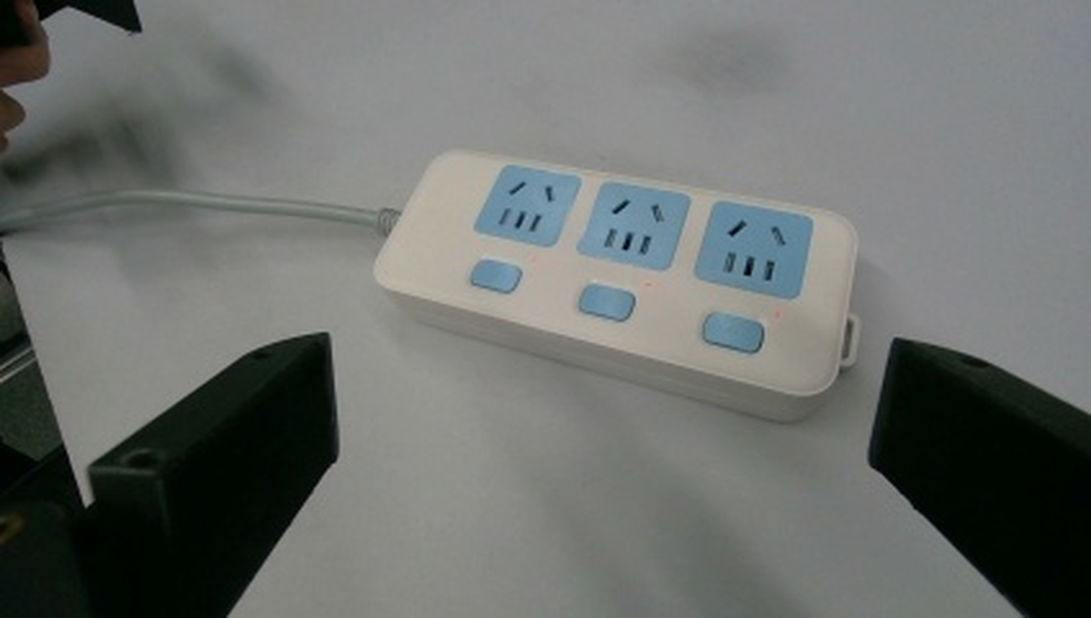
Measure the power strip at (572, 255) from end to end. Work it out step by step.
Real size ≈ 17.5 cm
Endpoints: (406, 211), (858, 331)
Size in pixels = sqrt((858 - 406)^2 + (331 - 211)^2) = 468 px
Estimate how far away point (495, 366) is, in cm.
21.8
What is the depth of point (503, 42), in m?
0.313
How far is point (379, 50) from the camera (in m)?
0.331
